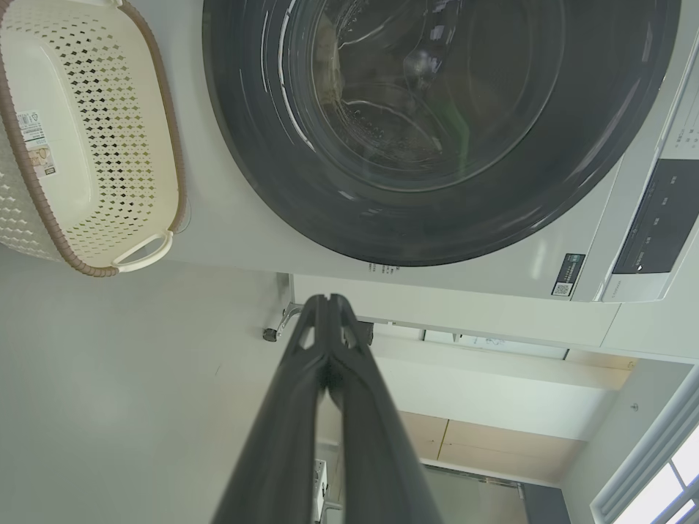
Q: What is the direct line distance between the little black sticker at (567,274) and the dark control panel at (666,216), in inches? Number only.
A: 4.9
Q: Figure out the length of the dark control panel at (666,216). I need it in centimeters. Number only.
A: 14.5
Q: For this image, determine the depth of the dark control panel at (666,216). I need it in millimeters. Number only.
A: 405
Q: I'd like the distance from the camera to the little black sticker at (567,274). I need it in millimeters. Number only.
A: 463
